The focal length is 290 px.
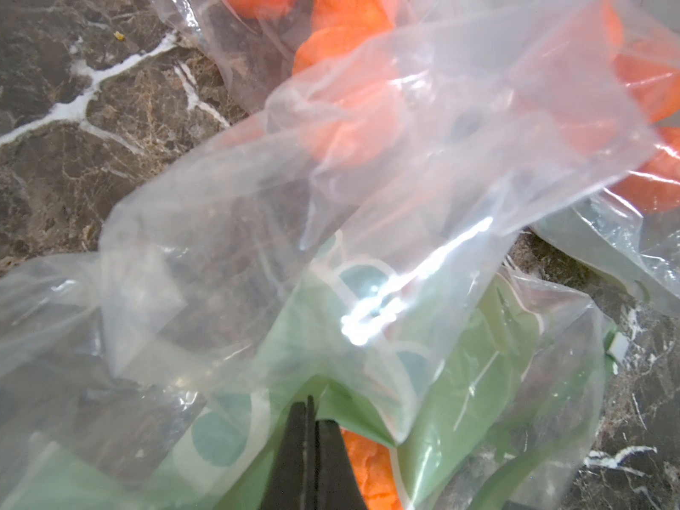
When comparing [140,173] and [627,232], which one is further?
[627,232]

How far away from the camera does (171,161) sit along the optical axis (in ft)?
0.538

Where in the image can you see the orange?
[369,468]

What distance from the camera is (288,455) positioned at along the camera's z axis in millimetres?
70

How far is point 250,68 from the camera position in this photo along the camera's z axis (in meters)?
0.192

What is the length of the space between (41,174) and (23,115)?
0.034m

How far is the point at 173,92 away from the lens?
17.2 cm

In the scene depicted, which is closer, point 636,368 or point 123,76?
point 123,76

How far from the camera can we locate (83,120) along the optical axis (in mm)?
151

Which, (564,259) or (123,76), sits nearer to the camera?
(123,76)

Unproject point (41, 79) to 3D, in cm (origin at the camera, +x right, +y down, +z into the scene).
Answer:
(-17.2, -9.5, 14.6)

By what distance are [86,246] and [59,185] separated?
0.116 feet

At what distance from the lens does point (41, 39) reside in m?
0.150

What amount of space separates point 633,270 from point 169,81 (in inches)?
13.29

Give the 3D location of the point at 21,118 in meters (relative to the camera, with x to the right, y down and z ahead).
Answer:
(-0.177, -0.071, 0.140)

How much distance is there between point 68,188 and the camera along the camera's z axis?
0.143 meters

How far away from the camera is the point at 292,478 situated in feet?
0.209

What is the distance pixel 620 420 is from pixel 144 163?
15.56 inches
